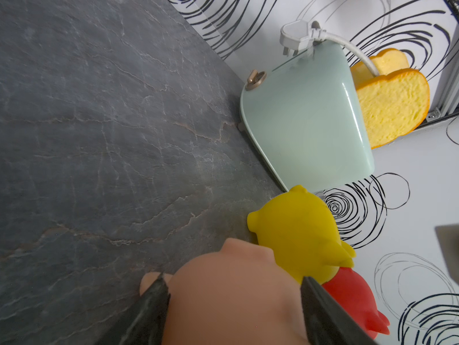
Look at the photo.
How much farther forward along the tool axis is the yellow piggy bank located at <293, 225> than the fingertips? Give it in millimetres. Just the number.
112
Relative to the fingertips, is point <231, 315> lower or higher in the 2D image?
lower
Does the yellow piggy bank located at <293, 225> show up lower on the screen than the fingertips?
no
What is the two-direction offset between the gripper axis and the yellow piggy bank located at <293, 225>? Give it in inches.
2.7 to the right / 2.5 down
